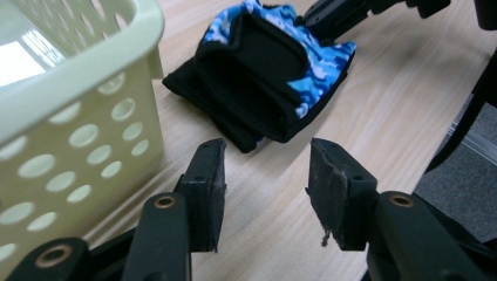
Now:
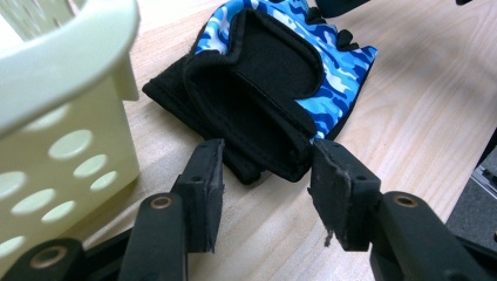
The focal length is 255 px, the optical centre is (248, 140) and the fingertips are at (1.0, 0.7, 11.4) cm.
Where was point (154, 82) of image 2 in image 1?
[171, 76]
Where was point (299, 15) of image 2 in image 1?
[288, 20]
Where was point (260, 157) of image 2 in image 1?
[256, 125]
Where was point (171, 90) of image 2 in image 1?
[185, 81]
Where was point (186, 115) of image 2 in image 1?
[197, 99]
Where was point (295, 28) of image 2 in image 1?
[284, 28]
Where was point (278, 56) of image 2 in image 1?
[270, 49]
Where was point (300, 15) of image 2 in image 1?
[289, 20]
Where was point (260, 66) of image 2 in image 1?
[256, 55]
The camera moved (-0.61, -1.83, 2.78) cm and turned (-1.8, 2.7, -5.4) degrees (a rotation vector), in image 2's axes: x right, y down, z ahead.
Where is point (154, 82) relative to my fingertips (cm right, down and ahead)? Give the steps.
Match in image 1: (171, 76)
Lens distortion: small
With the camera's turn undone = (171, 76) rotated by (1.8, -2.7, 5.4) degrees = (164, 59)
Shift in y = 59 - 82 = -23 px
Pixels from centre = 59 - 140 = -81 px
Depth = (focal length * move down - pixels from centre * move ahead) / shift = (255 * (-1.83) - (-81) * 2.78) / (-23) = (-466.65 - (-225.18)) / (-23) = -241.47 / (-23) = 10.5 cm
Right of the camera = (x - centre x) * depth / focal length = (154 - 248) * 10.5 / 255 = -3.9 cm
Down from the camera = (y - centre y) * depth / focal length = (82 - 140) * 10.5 / 255 = -2.4 cm
From the fingertips = (right, down, depth) - fingertips = (-3.9, -2.4, 10.5) - (1.0, 0.7, 11.4) = (-4.9, -3.1, -0.9) cm
Between the fingers? no
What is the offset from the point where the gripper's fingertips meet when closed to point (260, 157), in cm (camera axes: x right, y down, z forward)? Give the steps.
Match in image 1: (256, 125)
Lens distortion: small
With the camera's turn undone = (256, 125) rotated by (1.8, -2.7, 5.4) degrees = (246, 117)
Shift in y = 117 - 157 = -40 px
Pixels from centre = 117 - 140 = -23 px
Depth = (focal length * move down - pixels from centre * move ahead) / shift = (255 * (-1.83) - (-23) * 2.78) / (-40) = (-466.65 - (-63.94)) / (-40) = -402.71 / (-40) = 10.1 cm
Right of the camera = (x - centre x) * depth / focal length = (260 - 248) * 10.1 / 255 = 0.5 cm
Down from the camera = (y - centre y) * depth / focal length = (157 - 140) * 10.1 / 255 = 0.7 cm
From the fingertips = (right, down, depth) - fingertips = (0.5, 0.7, 10.1) - (1.0, 0.7, 11.4) = (-0.5, 0.0, -1.3) cm
Between the fingers? yes
